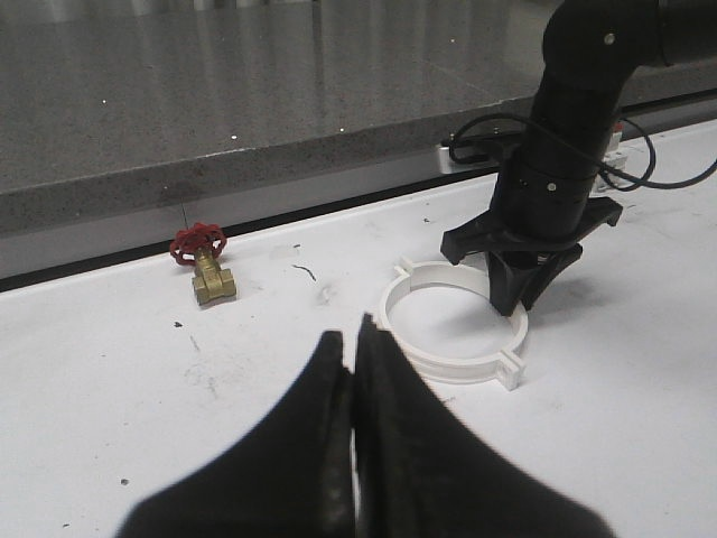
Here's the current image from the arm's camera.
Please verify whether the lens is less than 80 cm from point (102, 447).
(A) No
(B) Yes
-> B
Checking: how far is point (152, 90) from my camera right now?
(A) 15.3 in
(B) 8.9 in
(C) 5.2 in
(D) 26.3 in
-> D
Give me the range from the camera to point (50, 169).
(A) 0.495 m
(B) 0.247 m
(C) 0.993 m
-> A
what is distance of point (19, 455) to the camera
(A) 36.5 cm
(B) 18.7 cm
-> A
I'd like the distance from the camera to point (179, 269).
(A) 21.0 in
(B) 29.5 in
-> A
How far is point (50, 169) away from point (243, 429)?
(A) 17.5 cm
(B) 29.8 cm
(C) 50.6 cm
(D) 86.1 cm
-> B
